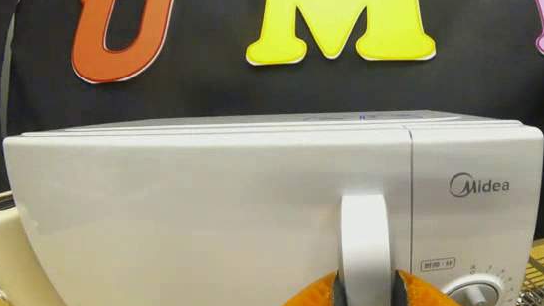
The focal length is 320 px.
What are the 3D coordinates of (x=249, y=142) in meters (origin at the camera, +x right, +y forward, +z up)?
(-0.011, 0.145, 0.005)

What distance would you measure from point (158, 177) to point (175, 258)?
5.0 centimetres

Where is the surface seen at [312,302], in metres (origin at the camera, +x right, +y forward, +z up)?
(0.011, 0.109, -0.065)

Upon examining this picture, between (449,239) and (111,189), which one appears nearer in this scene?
(449,239)

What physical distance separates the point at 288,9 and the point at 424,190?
501mm

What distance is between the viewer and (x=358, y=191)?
13.4 centimetres

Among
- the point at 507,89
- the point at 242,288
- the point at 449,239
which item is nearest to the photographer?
the point at 449,239

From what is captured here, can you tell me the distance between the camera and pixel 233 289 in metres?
0.15

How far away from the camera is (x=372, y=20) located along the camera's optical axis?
18.93 inches

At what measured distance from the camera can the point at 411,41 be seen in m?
0.46

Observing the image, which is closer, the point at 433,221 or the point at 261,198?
the point at 433,221

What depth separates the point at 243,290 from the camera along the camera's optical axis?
15.4cm

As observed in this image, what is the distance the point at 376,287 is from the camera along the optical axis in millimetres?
112

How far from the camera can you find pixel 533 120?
39.4 cm

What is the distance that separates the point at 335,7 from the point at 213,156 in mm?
470

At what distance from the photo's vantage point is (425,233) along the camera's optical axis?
0.13 meters

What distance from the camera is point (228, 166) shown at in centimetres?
14.9

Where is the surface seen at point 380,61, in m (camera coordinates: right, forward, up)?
(0.172, 0.481, 0.174)

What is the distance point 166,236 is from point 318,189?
0.09 meters

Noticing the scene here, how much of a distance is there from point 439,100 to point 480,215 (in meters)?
0.40

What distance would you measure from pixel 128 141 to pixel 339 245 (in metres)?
0.12

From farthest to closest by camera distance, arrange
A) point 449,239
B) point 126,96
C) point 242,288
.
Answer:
point 126,96 → point 242,288 → point 449,239
